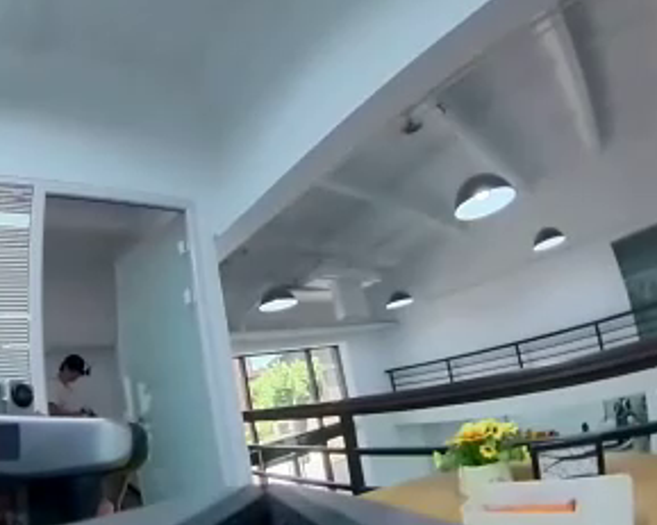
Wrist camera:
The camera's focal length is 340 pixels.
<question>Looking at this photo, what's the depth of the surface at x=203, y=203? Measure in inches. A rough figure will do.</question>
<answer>Looks like 75 inches.</answer>
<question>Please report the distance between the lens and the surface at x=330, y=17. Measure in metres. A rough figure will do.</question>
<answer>I'd say 1.43 metres.</answer>
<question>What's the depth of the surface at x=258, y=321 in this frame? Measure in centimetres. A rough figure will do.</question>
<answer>The depth is 454 centimetres.</answer>
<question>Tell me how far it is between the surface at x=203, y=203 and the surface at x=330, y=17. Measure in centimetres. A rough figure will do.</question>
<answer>Just about 116 centimetres.</answer>
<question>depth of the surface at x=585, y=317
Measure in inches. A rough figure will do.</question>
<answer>The surface at x=585, y=317 sits about 167 inches away.</answer>
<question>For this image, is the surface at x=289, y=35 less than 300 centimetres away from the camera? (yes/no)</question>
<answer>yes</answer>
